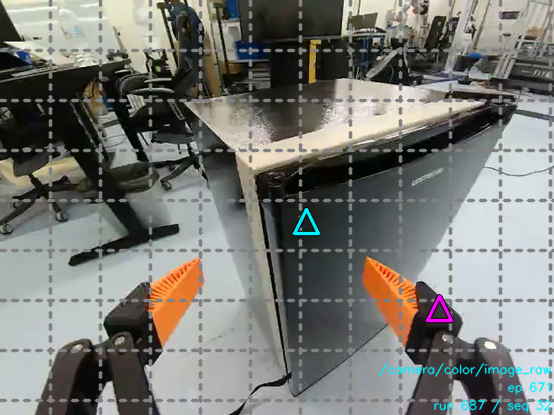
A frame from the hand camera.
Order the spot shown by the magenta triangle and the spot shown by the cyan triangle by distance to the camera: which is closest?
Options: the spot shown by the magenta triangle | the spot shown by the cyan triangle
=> the spot shown by the magenta triangle
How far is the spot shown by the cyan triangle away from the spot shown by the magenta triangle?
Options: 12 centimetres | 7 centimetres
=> 12 centimetres
